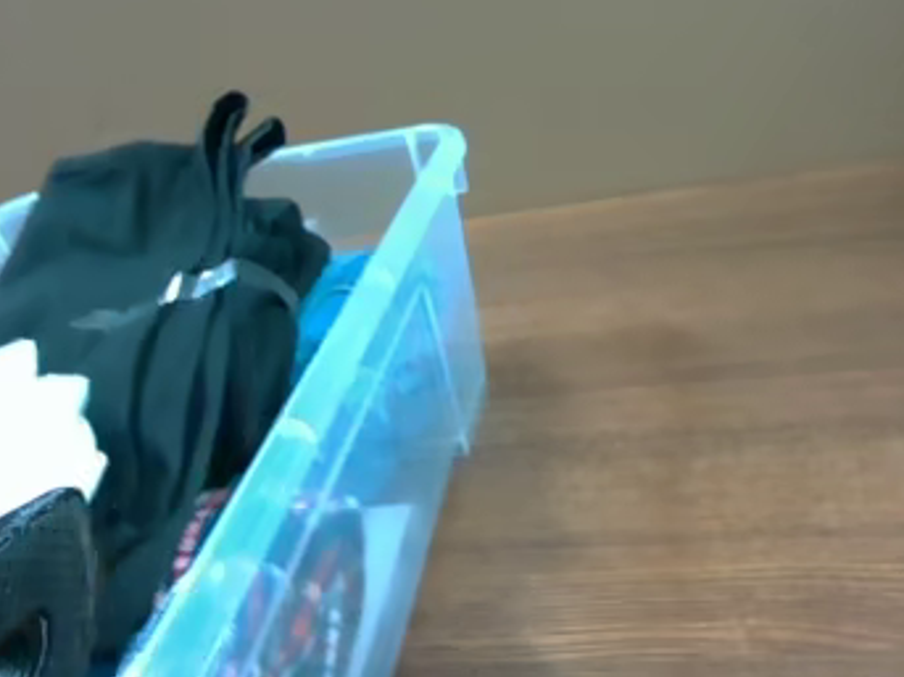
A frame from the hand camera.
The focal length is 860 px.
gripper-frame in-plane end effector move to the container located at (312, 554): Left: 63 mm; down: 118 mm.
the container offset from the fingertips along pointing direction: 111 mm.
